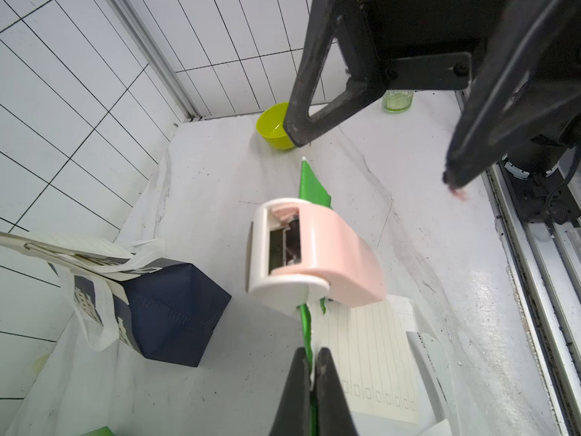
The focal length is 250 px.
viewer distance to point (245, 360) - 34 centimetres
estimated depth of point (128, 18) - 59 centimetres
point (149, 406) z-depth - 35 centimetres
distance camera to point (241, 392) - 32 centimetres
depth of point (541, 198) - 32 centimetres
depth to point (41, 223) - 45 centimetres
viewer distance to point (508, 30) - 7 centimetres
